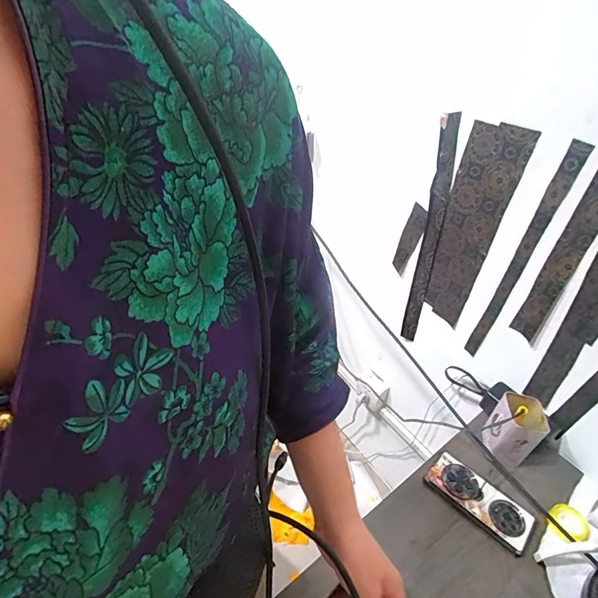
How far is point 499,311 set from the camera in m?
0.76

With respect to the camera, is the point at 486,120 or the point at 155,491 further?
the point at 486,120

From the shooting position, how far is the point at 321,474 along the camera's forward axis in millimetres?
401

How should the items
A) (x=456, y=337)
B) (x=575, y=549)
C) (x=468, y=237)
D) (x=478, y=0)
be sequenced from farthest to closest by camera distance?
1. (x=456, y=337)
2. (x=468, y=237)
3. (x=575, y=549)
4. (x=478, y=0)

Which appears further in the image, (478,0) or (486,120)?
(486,120)

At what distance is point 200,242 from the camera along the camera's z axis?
0.20 metres

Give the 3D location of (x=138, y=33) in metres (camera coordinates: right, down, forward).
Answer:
(-0.069, -0.114, 0.164)

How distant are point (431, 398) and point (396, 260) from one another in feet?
1.20

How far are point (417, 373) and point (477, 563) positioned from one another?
1.504ft

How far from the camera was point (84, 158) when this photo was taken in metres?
0.15

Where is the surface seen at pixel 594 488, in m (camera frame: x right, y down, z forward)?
(0.521, 0.334, 0.671)

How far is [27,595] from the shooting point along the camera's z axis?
17.2 cm

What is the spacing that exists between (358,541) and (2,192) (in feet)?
1.33

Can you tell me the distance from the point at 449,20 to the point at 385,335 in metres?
0.82

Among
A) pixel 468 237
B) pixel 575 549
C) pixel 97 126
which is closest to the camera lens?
pixel 97 126

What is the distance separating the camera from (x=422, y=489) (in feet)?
2.09

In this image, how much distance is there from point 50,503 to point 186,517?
0.269ft

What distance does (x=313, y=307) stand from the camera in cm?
39.0

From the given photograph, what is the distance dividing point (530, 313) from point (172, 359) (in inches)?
27.46

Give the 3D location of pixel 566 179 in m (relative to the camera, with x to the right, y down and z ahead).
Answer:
(0.419, -0.187, 0.596)

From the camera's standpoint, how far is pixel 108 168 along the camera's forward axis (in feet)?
0.53

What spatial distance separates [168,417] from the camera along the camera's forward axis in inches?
7.95

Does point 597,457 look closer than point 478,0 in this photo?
No
